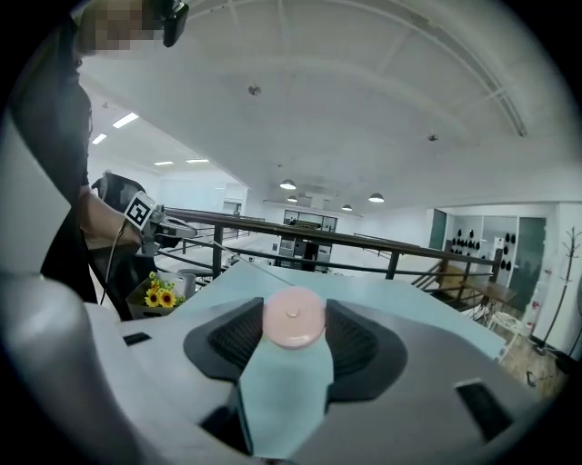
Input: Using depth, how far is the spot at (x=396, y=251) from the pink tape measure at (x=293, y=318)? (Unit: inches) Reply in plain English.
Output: Measured point to point, the spot at (x=396, y=251) and the pink tape measure at (x=293, y=318) are 45.0 in apart.
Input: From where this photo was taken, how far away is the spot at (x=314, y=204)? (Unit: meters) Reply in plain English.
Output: The spot at (x=314, y=204) appears at a camera distance of 6.529 m.
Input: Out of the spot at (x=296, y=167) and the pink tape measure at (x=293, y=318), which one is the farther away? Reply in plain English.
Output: Of the spot at (x=296, y=167) and the pink tape measure at (x=293, y=318), the more distant from the viewpoint is the spot at (x=296, y=167).
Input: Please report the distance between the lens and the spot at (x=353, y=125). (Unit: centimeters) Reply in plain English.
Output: The distance from the camera to the spot at (x=353, y=125) is 244.3 cm.
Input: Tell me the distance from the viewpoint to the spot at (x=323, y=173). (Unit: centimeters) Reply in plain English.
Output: The z-distance from the camera to the spot at (x=323, y=173) is 485.0 cm.
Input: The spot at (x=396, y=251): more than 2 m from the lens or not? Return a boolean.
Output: false
